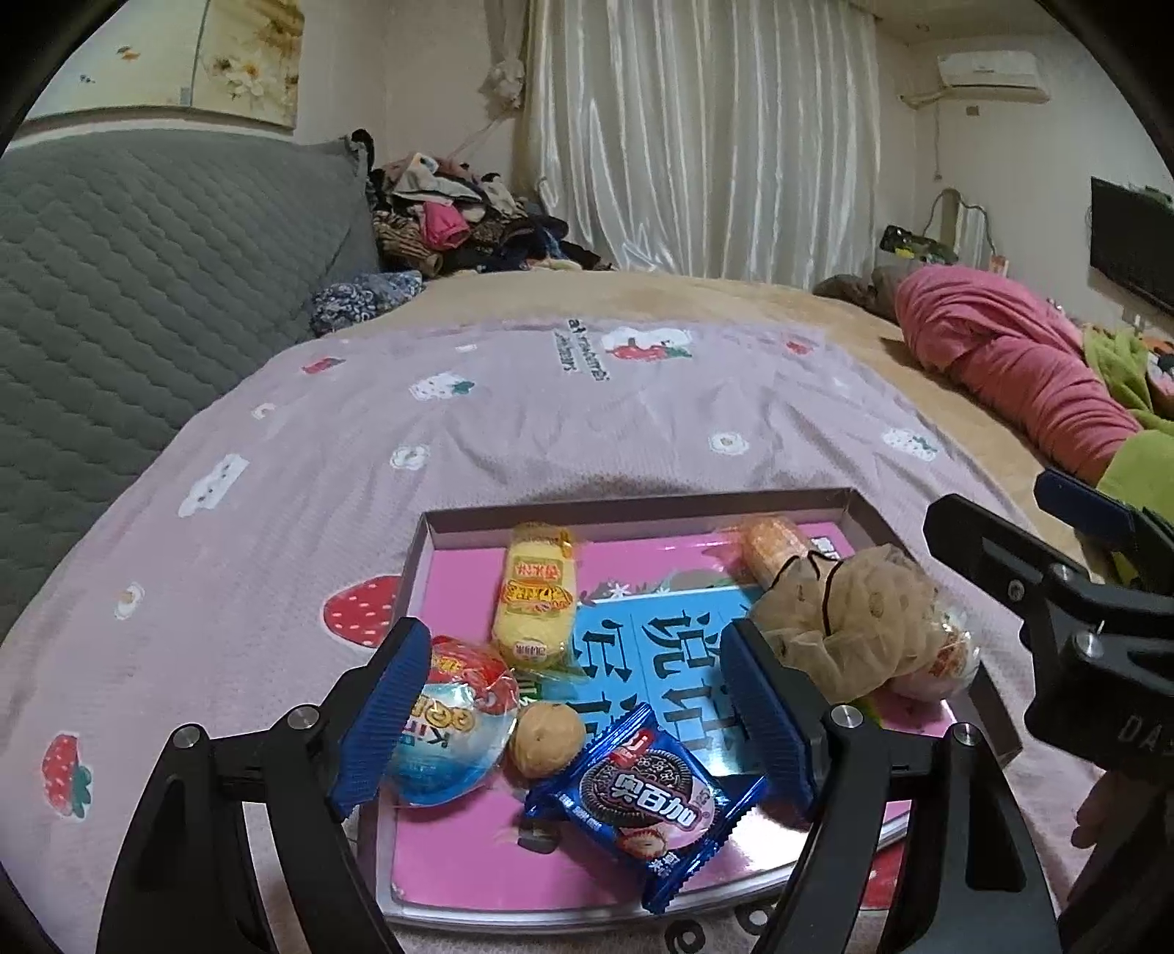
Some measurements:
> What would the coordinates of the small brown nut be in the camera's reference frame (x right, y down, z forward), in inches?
(-0.5, 3.7, 6.5)
